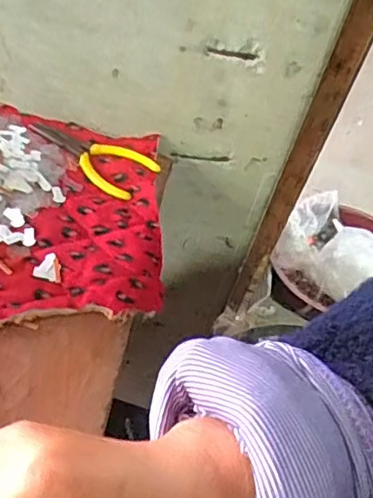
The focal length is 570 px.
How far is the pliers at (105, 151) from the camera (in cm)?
50.2
